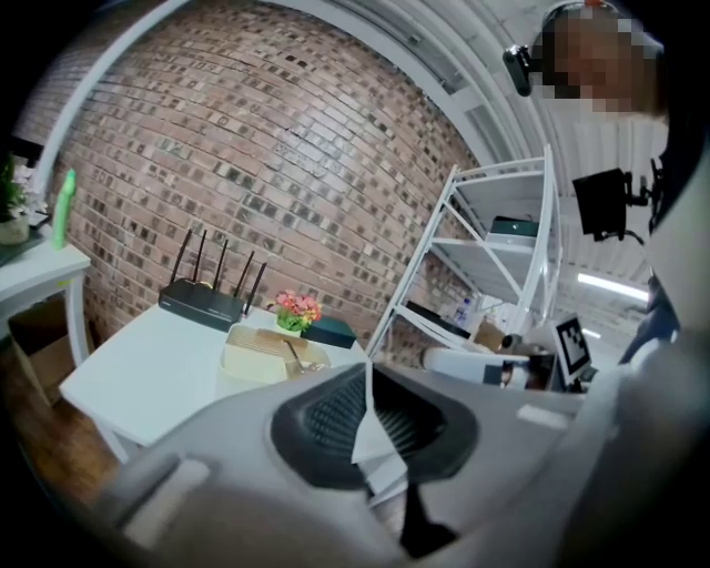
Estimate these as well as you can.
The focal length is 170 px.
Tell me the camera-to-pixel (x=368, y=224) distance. 76.9 cm
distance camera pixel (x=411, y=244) 89.6 cm
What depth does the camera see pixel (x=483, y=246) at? 57.0 cm
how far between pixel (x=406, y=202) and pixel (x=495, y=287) 87.6 cm
